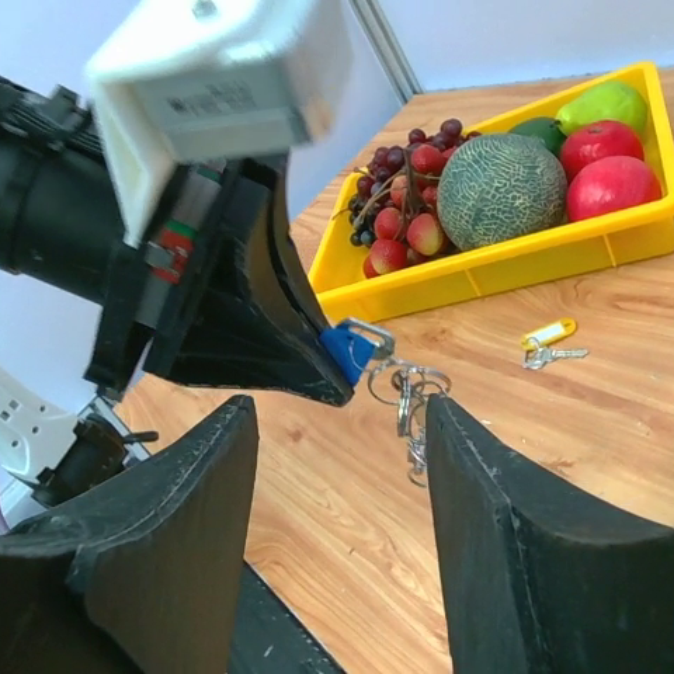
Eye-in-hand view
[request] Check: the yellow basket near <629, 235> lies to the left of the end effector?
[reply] No
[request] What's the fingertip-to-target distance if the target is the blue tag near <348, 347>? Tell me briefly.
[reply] 0.089 meters away.
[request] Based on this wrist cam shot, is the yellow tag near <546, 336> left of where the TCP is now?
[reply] No
